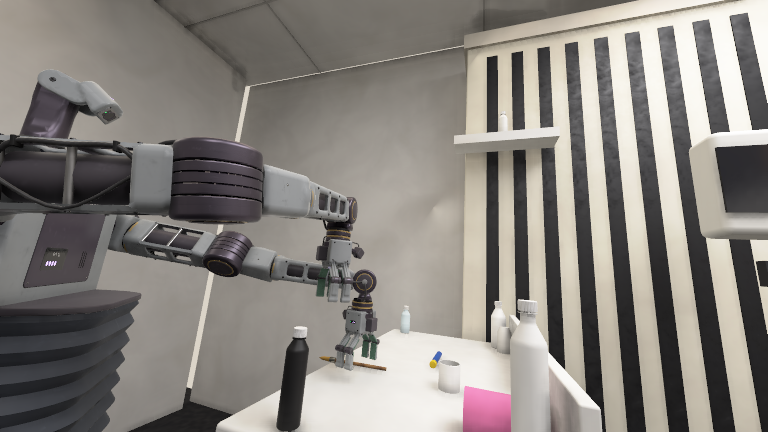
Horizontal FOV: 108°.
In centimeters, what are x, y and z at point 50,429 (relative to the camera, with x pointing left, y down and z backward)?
(51.1, 32.7, -43.2)

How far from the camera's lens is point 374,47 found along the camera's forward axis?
2.234 m

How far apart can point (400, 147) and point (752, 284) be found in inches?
74.64

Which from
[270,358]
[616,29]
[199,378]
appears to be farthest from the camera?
[199,378]

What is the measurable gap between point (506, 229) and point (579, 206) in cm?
36.0

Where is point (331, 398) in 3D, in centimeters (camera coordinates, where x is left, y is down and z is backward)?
(11.9, 41.3, -63.7)

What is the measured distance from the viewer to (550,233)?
1.432m

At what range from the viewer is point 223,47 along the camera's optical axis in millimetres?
2356

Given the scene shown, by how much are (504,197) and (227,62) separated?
262.0 centimetres

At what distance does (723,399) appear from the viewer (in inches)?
43.76

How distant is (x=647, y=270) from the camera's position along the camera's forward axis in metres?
1.278

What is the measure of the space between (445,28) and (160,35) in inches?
80.22

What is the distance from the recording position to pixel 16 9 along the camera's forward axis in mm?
1394

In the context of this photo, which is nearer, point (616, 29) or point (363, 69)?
point (616, 29)

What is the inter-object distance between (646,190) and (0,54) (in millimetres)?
3151

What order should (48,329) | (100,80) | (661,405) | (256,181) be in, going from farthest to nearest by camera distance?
(100,80)
(661,405)
(48,329)
(256,181)

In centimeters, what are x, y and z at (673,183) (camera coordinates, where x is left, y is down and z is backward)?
(-135.1, -15.2, -131.6)

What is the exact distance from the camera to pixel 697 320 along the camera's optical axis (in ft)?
3.900

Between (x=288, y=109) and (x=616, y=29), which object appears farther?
(x=288, y=109)

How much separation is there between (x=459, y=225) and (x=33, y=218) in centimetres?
180.0

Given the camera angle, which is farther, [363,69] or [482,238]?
[363,69]

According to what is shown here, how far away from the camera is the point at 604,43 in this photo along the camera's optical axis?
5.068 feet

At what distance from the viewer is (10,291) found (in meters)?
0.432
